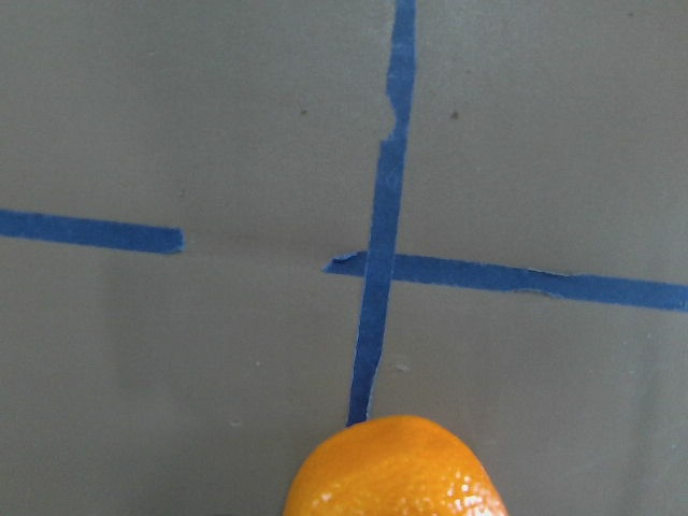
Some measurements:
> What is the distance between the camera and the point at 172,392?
18 cm
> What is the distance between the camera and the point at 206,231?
18 cm
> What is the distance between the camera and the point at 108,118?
18 cm
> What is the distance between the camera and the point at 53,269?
18 cm
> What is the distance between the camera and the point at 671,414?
19 cm
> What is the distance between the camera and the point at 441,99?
18 cm
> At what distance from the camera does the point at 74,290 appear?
18 cm
